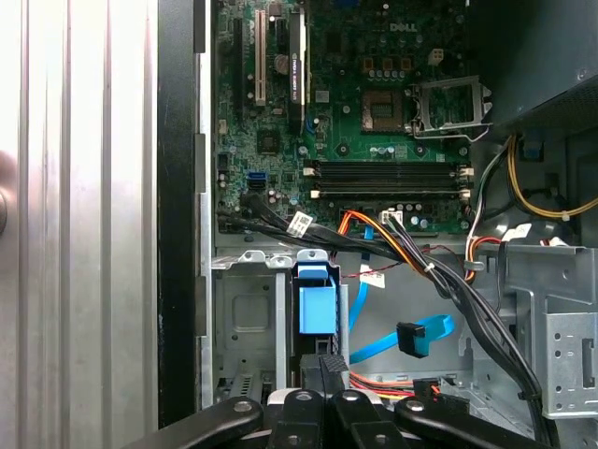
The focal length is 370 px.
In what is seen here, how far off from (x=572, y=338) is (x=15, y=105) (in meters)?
0.50

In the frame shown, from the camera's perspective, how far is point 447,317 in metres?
0.19

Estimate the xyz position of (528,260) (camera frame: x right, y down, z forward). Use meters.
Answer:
(0.175, 0.024, 0.277)

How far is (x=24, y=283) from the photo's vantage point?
356 mm

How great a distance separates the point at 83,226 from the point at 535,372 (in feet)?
1.28

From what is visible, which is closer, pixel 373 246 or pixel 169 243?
pixel 169 243

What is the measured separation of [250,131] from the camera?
1.152 ft

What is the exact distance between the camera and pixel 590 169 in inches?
13.62

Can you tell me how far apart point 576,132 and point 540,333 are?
230 mm

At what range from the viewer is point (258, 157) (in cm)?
35.1

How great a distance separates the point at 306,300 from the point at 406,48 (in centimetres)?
28.2

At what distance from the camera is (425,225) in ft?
1.15

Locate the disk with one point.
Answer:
[316, 304]

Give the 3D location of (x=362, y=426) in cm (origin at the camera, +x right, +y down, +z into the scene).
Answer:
(1.7, 5.1, 9.6)

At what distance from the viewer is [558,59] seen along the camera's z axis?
0.25 meters

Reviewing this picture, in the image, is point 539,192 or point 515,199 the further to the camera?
point 539,192

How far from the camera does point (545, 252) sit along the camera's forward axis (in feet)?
0.83

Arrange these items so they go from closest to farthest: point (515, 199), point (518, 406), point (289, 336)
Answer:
point (289, 336), point (518, 406), point (515, 199)
